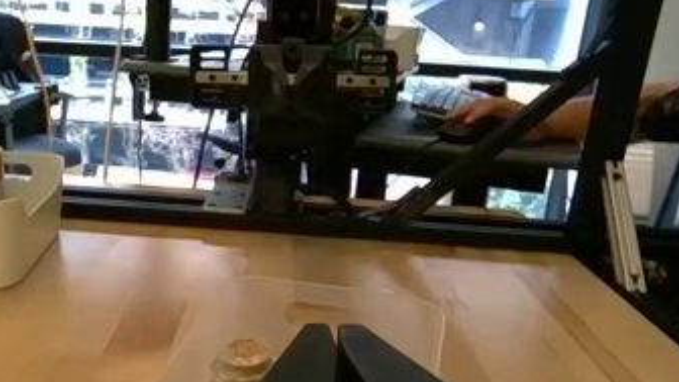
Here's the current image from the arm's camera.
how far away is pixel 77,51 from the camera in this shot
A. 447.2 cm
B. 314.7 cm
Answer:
B
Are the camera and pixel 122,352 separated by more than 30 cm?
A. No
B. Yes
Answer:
B
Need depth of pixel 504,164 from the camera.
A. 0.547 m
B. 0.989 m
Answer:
B
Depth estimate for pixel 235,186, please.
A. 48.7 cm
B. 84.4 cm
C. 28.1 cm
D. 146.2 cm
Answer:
B
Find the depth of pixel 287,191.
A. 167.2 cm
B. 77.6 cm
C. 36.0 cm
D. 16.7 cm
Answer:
B
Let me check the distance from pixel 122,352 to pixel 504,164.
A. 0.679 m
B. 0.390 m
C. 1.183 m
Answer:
A
